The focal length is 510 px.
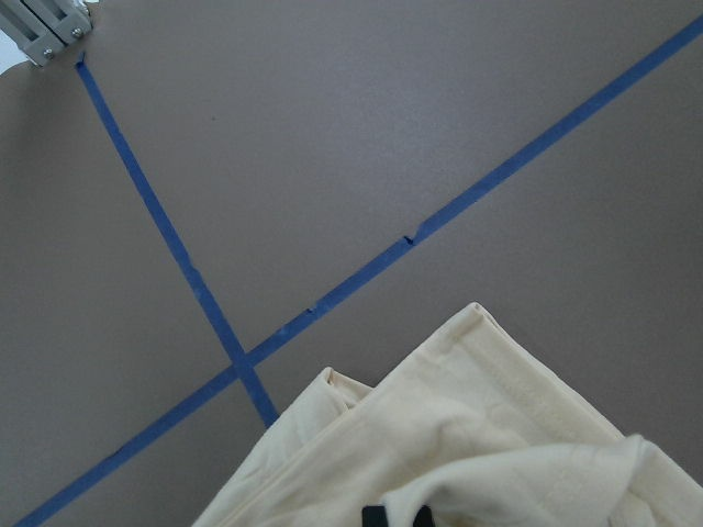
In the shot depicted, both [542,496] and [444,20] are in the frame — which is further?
[444,20]

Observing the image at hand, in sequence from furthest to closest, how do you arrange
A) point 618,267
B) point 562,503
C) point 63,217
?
point 63,217
point 618,267
point 562,503

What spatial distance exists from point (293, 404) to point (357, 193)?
0.14 m

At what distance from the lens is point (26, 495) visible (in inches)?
12.43

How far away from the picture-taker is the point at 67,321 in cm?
36.0

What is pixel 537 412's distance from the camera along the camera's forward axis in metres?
0.25

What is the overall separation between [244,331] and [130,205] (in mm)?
149

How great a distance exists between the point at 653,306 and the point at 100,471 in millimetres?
328

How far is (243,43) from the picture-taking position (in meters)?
0.42

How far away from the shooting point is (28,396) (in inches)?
13.55

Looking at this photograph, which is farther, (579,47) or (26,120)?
(26,120)

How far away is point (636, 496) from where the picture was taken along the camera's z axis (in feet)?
0.73

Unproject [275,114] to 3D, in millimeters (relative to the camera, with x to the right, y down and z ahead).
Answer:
(-58, -110, 381)

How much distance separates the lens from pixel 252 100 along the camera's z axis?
393 millimetres

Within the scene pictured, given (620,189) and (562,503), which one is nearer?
(562,503)

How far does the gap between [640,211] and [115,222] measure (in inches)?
13.90

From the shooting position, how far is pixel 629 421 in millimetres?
243

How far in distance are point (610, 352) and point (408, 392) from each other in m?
0.10

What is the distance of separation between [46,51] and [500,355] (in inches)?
18.83

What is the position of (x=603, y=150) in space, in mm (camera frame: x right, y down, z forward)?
(148, -65, 299)

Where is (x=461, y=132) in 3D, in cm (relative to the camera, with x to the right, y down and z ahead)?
(7.1, -8.4, 33.0)

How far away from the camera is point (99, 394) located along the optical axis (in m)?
0.33

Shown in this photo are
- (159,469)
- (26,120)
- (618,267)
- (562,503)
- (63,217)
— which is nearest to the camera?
(562,503)
